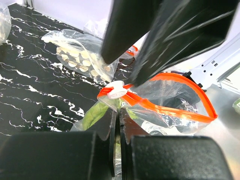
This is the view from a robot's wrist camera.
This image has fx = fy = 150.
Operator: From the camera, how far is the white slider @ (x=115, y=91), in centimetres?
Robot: about 12 cm
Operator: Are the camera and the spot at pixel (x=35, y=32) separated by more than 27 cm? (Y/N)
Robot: Y
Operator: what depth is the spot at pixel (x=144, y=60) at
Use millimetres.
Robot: about 95 mm
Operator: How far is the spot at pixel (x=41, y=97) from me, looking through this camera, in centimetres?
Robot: about 42 cm
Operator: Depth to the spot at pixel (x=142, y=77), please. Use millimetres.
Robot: about 104 mm
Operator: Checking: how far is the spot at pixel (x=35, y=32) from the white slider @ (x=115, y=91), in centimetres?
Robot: about 62 cm
